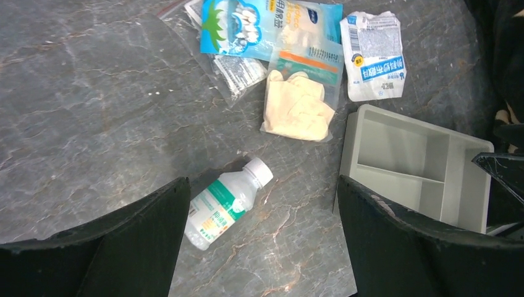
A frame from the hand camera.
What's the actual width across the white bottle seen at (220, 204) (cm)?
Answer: The width of the white bottle seen at (220, 204) is 4.1 cm.
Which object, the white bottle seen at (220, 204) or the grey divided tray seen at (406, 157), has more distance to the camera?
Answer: Depth comparison of the white bottle seen at (220, 204) and the grey divided tray seen at (406, 157): the farther is the grey divided tray.
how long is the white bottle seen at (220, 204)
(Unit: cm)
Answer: The physical length of the white bottle seen at (220, 204) comes to roughly 9.9 cm.
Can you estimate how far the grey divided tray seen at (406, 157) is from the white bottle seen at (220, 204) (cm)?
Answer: The direct distance between the white bottle seen at (220, 204) and the grey divided tray seen at (406, 157) works out to 27.2 cm.
